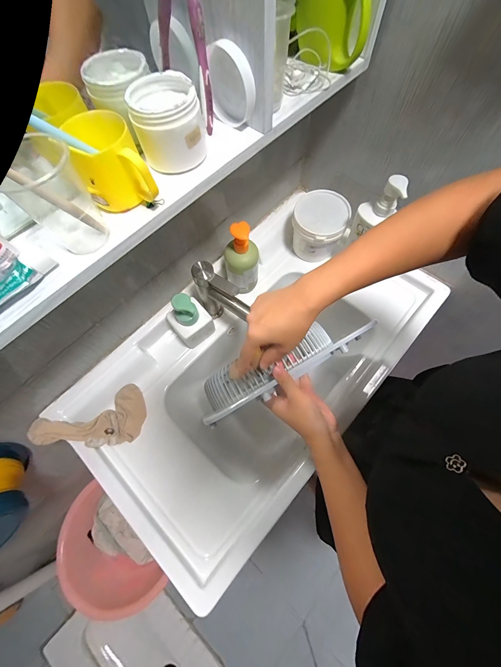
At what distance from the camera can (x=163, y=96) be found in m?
0.312

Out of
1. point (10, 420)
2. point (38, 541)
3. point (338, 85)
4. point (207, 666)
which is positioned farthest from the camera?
point (38, 541)

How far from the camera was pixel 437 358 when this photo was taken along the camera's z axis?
0.657 metres

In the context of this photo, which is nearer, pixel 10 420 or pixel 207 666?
pixel 10 420

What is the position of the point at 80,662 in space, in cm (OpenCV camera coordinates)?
(-62.8, 121.7, 99.5)

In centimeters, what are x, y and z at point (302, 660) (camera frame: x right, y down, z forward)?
(18.3, 116.1, 95.6)

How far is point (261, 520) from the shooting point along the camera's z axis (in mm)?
515

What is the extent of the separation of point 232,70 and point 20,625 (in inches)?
69.24

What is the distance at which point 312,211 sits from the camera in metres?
0.599

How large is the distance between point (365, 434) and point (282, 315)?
26.5 cm

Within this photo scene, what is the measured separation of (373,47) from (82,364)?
731mm

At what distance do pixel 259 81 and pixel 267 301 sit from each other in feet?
0.831

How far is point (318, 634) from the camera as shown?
97.6 cm

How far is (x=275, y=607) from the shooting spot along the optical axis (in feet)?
3.327

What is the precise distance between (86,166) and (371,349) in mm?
577

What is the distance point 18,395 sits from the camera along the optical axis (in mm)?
475

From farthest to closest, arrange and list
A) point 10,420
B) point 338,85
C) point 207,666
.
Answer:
point 207,666
point 10,420
point 338,85

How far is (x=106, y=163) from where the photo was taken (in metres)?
0.262

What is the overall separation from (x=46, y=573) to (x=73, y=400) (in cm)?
100.5

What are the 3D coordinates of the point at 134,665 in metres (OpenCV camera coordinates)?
(-0.443, 1.270, 1.030)

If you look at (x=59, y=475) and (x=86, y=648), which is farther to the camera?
(x=86, y=648)

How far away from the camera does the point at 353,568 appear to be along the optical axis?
29.2 cm

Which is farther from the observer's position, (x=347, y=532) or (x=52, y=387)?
(x=52, y=387)
